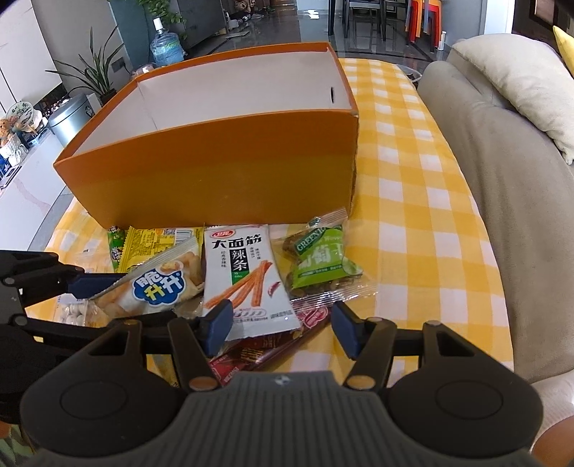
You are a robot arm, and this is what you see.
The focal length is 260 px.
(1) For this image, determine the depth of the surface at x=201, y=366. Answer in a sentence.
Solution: From where the picture was taken, the surface at x=201, y=366 is about 6.3 cm away.
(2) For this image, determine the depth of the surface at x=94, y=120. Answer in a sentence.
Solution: From where the picture was taken, the surface at x=94, y=120 is about 24.6 cm away.
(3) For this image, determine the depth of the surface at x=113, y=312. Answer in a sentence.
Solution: From where the picture was taken, the surface at x=113, y=312 is about 15.8 cm away.
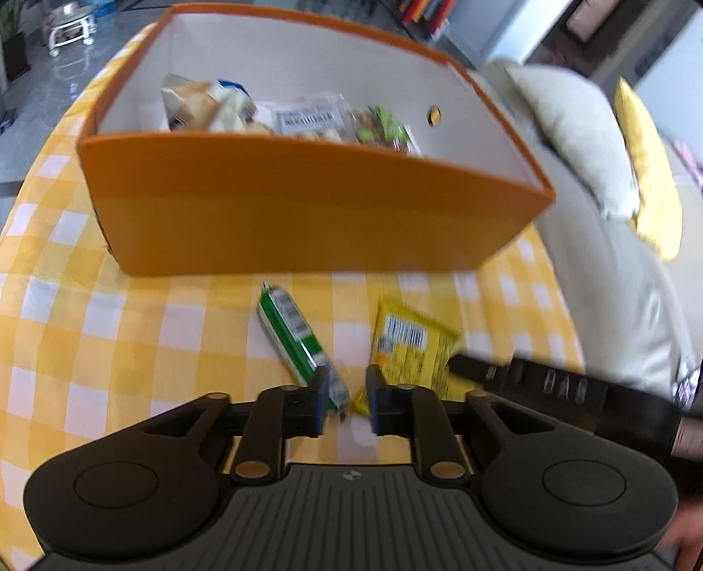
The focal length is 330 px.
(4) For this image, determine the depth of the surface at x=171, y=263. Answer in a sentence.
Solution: From where the picture was taken, the surface at x=171, y=263 is about 18.3 cm away.
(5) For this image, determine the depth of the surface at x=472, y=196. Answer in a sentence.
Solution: From where the picture was taken, the surface at x=472, y=196 is about 18.5 cm away.
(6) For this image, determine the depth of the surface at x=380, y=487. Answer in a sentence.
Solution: From where the picture was taken, the surface at x=380, y=487 is about 5.5 cm away.
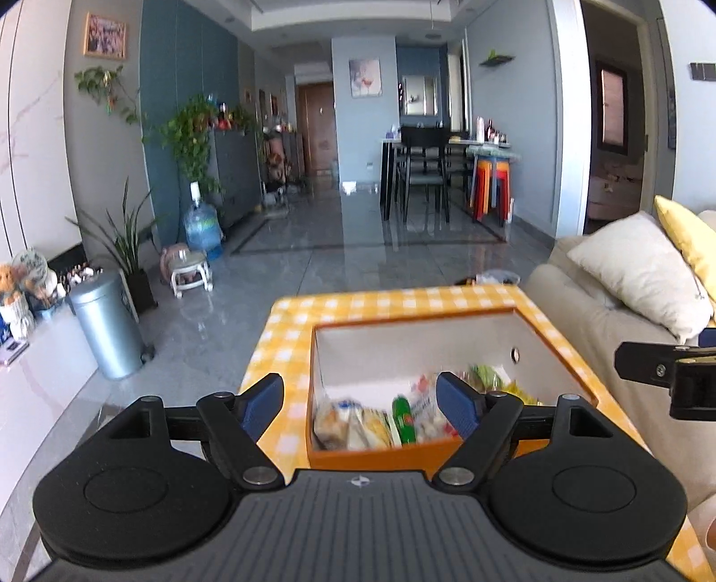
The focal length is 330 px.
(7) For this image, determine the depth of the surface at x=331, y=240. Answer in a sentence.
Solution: From where the picture was taken, the surface at x=331, y=240 is about 250.2 cm away.
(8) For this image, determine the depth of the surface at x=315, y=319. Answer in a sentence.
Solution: From where the picture was taken, the surface at x=315, y=319 is about 66.3 cm away.
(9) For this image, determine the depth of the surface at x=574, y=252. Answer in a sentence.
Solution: From where the picture was taken, the surface at x=574, y=252 is about 73.0 cm away.
